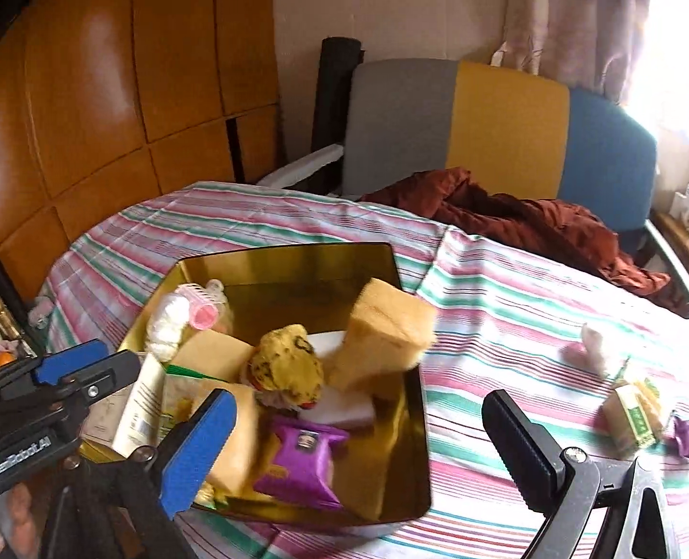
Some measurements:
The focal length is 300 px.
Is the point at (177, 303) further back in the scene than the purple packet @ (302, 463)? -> yes
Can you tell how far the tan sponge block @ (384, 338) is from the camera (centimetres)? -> around 18.2 centimetres
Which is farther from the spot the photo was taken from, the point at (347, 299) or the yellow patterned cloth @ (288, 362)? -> the point at (347, 299)
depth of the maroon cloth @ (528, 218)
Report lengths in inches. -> around 19.8 inches
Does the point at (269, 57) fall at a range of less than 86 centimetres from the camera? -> no
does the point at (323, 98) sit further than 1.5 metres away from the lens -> no
